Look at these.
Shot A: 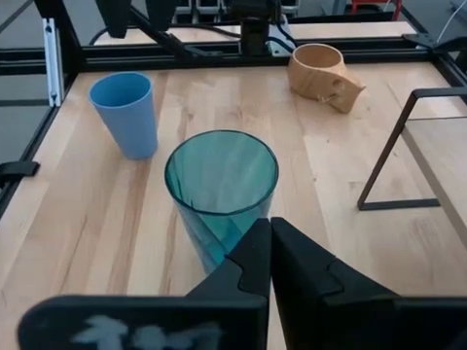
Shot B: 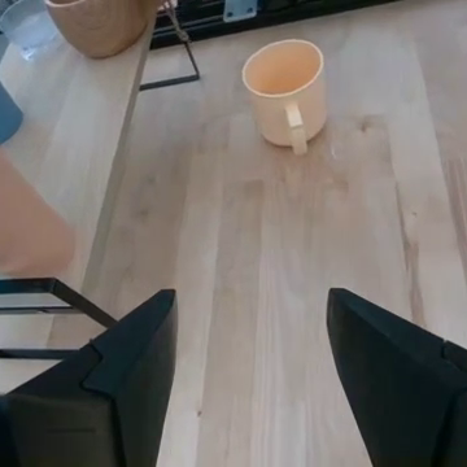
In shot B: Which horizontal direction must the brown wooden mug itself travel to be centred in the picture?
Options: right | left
right

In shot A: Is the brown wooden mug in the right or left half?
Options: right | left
right

